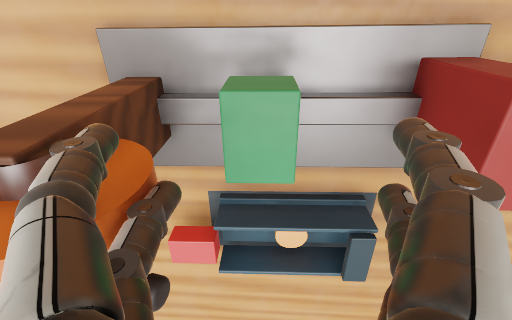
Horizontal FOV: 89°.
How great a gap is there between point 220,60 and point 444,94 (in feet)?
0.697

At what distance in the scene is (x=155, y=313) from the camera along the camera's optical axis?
513 mm

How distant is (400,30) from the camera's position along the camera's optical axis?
256 millimetres

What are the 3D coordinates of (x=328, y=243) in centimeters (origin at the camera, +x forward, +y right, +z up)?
(41.1, 11.3, -13.0)

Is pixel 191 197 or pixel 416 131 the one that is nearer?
pixel 416 131

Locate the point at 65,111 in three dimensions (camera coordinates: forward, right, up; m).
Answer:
(0.177, -0.128, 0.033)

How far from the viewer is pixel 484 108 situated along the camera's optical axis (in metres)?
0.188

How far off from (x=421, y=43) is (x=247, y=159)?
21.1cm

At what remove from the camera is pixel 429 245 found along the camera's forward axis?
0.178ft

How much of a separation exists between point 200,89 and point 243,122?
114 mm

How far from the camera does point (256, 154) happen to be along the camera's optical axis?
0.699ft

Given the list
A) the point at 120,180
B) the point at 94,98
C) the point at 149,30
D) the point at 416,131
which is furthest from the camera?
the point at 149,30

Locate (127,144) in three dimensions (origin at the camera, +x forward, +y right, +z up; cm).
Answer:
(18.2, -8.9, 1.1)

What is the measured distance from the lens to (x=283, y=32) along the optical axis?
26.1 cm

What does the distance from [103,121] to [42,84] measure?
20.0 cm

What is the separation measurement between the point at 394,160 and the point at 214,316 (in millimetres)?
436

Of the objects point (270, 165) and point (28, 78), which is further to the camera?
point (28, 78)

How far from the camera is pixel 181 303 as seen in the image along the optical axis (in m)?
0.495

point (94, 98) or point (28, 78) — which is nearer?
point (94, 98)

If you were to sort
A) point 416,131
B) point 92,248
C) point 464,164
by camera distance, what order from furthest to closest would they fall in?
point 416,131 > point 464,164 > point 92,248

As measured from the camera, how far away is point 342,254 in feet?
1.249

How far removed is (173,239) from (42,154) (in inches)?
9.06

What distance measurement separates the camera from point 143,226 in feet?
0.375
